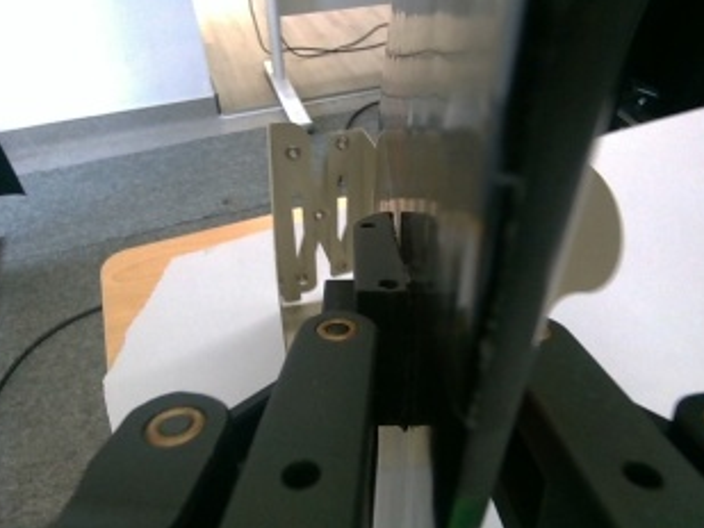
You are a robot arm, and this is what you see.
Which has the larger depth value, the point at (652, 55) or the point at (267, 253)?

The point at (652, 55).

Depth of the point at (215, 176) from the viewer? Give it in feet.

About 5.3 feet.

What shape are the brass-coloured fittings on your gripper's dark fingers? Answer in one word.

Round

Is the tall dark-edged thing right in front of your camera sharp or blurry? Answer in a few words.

Blurry, out of focus

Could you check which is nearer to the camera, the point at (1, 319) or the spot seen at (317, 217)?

The spot seen at (317, 217).

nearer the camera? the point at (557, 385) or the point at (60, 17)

The point at (557, 385).

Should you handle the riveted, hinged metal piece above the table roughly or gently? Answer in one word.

Gently

